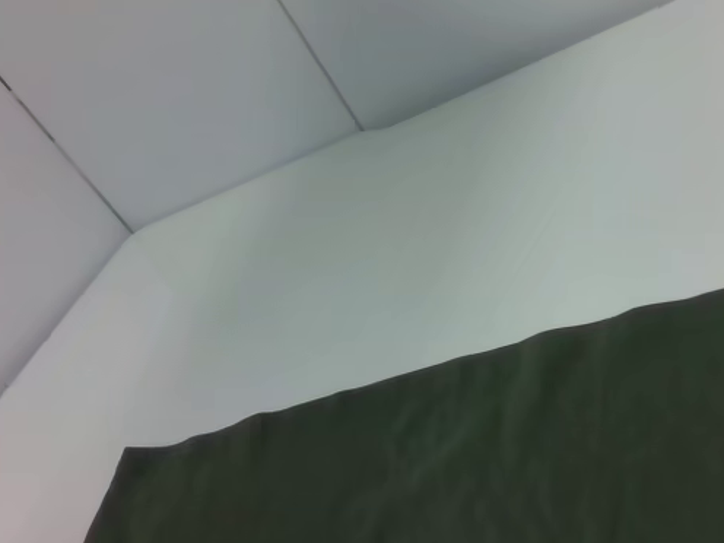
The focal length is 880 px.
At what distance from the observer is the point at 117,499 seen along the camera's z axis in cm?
66.2

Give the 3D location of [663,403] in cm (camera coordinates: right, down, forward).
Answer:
(15.1, 6.6, 44.0)

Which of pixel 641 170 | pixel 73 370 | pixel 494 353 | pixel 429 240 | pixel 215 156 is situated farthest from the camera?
pixel 215 156

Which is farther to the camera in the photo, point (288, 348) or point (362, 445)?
point (288, 348)

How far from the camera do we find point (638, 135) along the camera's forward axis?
0.68 meters

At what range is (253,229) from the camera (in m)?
0.98

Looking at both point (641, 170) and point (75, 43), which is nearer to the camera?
point (641, 170)

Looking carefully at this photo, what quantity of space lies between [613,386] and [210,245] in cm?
63.5

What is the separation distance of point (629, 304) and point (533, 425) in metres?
0.10

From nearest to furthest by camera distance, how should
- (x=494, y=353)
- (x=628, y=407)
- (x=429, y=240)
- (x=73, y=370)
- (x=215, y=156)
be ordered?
(x=628, y=407)
(x=494, y=353)
(x=429, y=240)
(x=73, y=370)
(x=215, y=156)

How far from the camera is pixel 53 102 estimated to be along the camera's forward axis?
1.10 metres

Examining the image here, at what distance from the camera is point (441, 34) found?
0.93 metres

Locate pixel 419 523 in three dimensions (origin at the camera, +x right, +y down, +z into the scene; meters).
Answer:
(0.031, 0.134, 0.469)

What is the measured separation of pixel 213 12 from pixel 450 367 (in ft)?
1.89

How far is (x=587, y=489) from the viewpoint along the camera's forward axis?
0.42 m

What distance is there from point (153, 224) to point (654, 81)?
2.348ft

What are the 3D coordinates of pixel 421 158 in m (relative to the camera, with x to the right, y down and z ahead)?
(0.059, -0.113, 0.881)

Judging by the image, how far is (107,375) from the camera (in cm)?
88.8

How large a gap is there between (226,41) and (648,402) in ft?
2.29

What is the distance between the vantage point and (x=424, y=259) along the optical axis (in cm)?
70.8

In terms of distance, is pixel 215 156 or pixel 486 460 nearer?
pixel 486 460

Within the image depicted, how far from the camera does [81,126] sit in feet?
3.66

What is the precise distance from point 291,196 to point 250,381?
1.115 ft
